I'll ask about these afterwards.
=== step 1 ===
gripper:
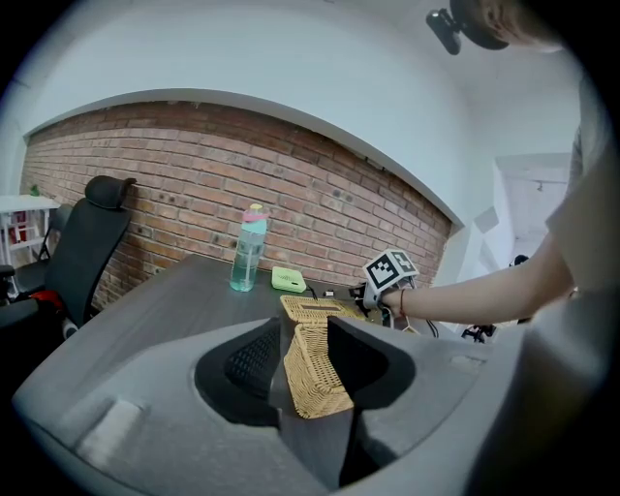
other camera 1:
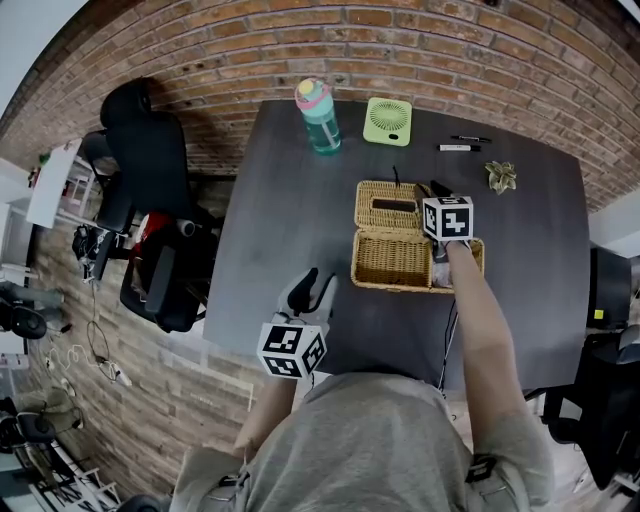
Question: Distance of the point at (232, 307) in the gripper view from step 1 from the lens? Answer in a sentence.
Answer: As far as I can tell, the point at (232, 307) in the gripper view from step 1 is 0.343 m from the camera.

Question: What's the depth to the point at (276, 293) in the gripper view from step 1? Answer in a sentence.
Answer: The distance from the camera to the point at (276, 293) in the gripper view from step 1 is 0.500 m.

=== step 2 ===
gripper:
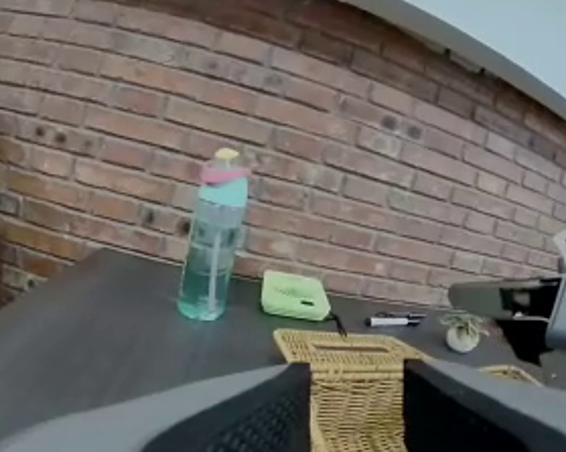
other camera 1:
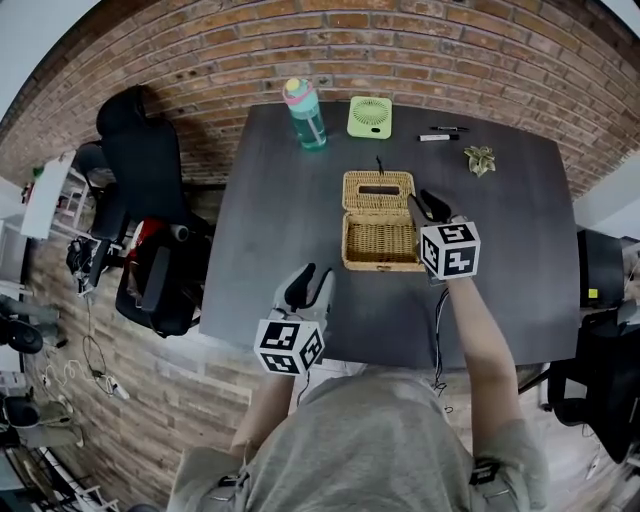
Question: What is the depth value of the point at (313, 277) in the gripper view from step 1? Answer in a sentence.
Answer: The point at (313, 277) in the gripper view from step 1 appears at a camera distance of 0.739 m.

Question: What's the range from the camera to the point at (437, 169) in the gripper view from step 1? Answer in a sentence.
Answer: The point at (437, 169) in the gripper view from step 1 has a depth from the camera of 0.666 m.

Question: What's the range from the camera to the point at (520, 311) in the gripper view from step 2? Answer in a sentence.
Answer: Along the camera's viewing axis, the point at (520, 311) in the gripper view from step 2 is 0.195 m out.

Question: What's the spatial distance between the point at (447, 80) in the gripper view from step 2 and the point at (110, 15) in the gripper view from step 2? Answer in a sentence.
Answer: The distance separating the point at (447, 80) in the gripper view from step 2 and the point at (110, 15) in the gripper view from step 2 is roughly 0.844 m.

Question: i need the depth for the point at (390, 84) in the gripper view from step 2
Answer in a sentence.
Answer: The depth at the point at (390, 84) in the gripper view from step 2 is 0.669 m.

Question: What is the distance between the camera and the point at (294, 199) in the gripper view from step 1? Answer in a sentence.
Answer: Relative to the camera, the point at (294, 199) in the gripper view from step 1 sits at a depth of 0.640 m.

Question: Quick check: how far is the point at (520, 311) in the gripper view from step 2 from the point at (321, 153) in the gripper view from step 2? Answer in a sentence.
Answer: In the real scene, the point at (520, 311) in the gripper view from step 2 and the point at (321, 153) in the gripper view from step 2 are separated by 0.566 m, point to point.

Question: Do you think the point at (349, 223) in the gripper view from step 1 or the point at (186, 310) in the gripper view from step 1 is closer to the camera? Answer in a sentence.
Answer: Of the point at (186, 310) in the gripper view from step 1 and the point at (349, 223) in the gripper view from step 1, the one nearer the lens is the point at (186, 310) in the gripper view from step 1.

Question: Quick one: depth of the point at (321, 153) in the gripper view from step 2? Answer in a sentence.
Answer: The distance between the lens and the point at (321, 153) in the gripper view from step 2 is 0.695 m.

